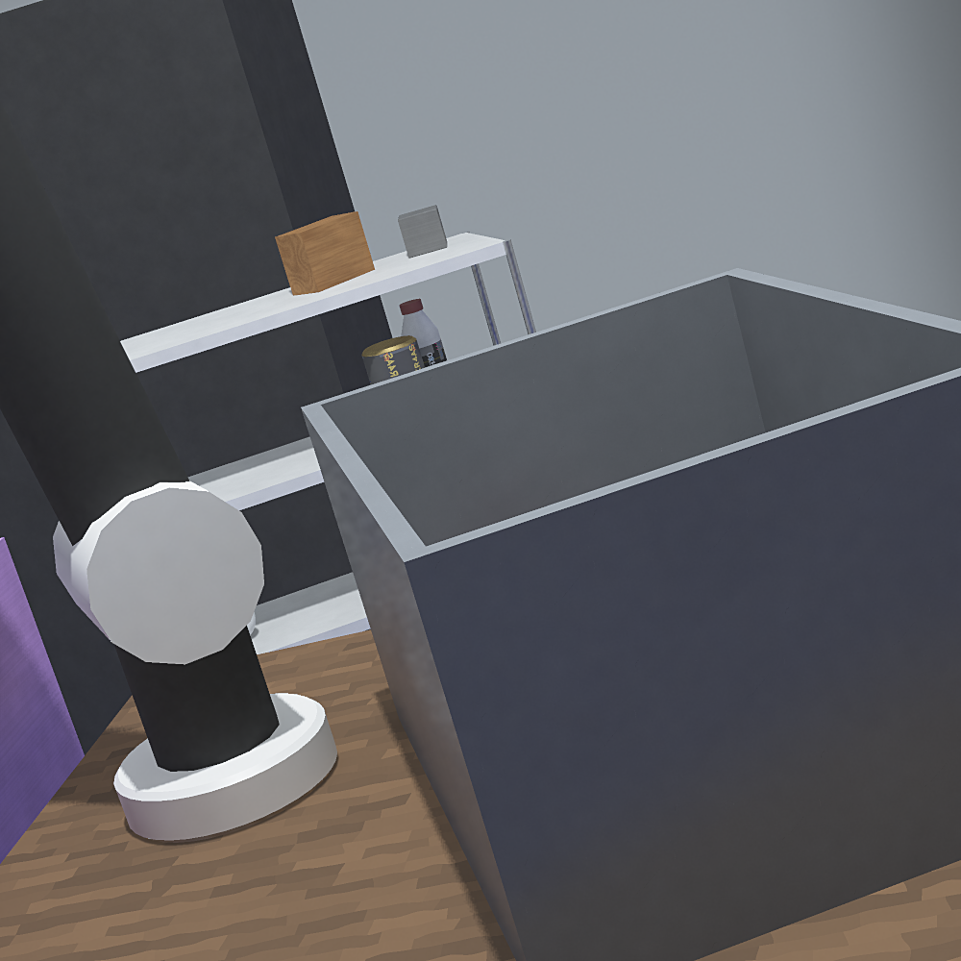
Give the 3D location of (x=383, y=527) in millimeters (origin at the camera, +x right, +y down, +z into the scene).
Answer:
(-43, 21, 773)

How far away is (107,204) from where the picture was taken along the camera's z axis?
2962mm

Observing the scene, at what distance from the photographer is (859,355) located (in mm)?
947

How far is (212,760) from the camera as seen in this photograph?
106.6 centimetres

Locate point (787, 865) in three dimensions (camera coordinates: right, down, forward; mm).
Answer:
(138, 173, 778)

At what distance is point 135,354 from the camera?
2123mm

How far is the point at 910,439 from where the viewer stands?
749mm

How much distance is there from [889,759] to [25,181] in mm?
571

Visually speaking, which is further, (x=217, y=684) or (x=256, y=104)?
(x=256, y=104)

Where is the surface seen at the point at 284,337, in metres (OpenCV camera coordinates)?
(-0.337, -0.246, 2.990)

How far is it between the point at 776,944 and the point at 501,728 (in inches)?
6.43

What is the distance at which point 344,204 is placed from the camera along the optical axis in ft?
10.882

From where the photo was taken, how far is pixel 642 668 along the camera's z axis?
29.31 inches

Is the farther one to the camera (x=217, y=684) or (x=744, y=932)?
(x=217, y=684)

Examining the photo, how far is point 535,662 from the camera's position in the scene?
2.408 ft

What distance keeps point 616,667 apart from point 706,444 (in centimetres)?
42.6

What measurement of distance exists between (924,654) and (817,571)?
0.067 metres

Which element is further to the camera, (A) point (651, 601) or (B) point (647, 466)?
(B) point (647, 466)

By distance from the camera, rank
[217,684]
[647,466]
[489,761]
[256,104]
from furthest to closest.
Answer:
[256,104], [647,466], [217,684], [489,761]

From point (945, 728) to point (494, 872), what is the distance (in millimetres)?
213

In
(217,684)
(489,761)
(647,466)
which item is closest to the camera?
(489,761)

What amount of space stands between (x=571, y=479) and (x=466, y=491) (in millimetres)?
70

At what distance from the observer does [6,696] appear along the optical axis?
132.0cm
